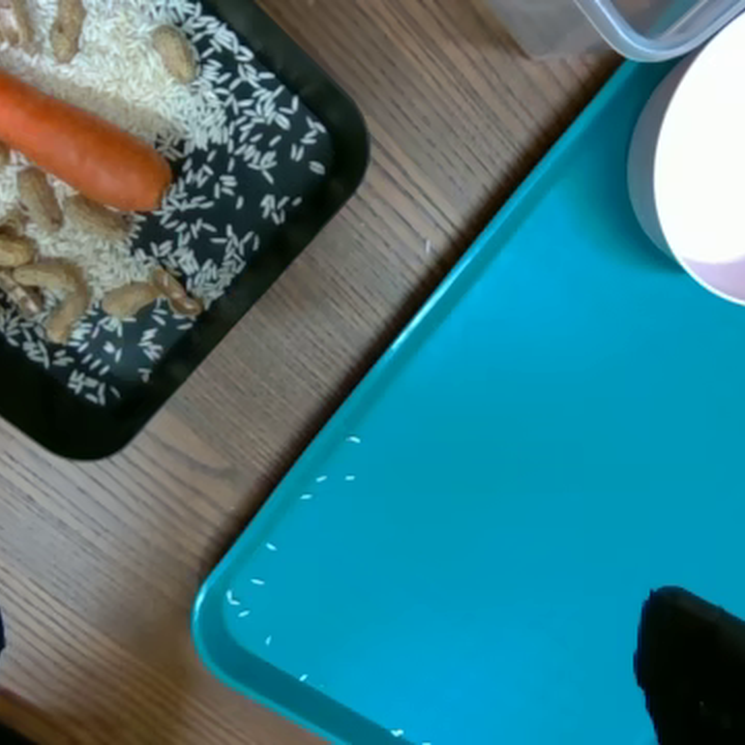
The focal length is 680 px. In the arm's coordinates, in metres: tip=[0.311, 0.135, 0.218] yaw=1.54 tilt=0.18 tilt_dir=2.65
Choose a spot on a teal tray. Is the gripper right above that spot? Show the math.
Teal tray: pixel (605, 437)
Spot straight below the gripper: (279, 306)
Gap right in the picture ≈ 0.164 m
Gap up in the picture ≈ -0.066 m
Picture right, in the arm's axes = (cos(yaw), sin(yaw)) = (cos(1.54), sin(1.54)) = (0.031, 1.000)
Picture up, in the arm's axes = (-sin(yaw), cos(yaw)) = (-1.000, 0.031)
Move = gap right × picture right + gap up × picture up = 0.164 × (0.031, 1.000) + (-0.066) × (-1.000, 0.031) = (0.071, 0.162) m
Target = tip + move = (0.311, 0.135) + (0.071, 0.162) = (0.382, 0.297) m
Distance to move = √(0.071² + 0.162²) = 0.177 m
Lined up (within 0.02 m)? 0.177 ≥ 0.02, so no
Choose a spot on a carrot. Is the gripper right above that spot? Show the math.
Carrot: pixel (77, 145)
Spot straight below the gripper: (279, 306)
Gap right in the picture ≈ -0.077 m
Gap up in the picture ≈ 0.069 m
Picture right, in the arm's axes = (cos(yaw), sin(yaw)) = (cos(1.54), sin(1.54)) = (0.031, 1.000)
Picture up, in the arm's axes = (-sin(yaw), cos(yaw)) = (-1.000, 0.031)
Move = gap right × picture right + gap up × picture up = -0.077 × (0.031, 1.000) + 0.069 × (-1.000, 0.031) = (-0.071, -0.075) m
Target = tip + move = (0.311, 0.135) + (-0.071, -0.075) = (0.240, 0.060) m
Distance to move = √((-0.071)² + (-0.075)²) = 0.103 m
Lined up (within 0.02 m)? 0.103 ≥ 0.02, so no
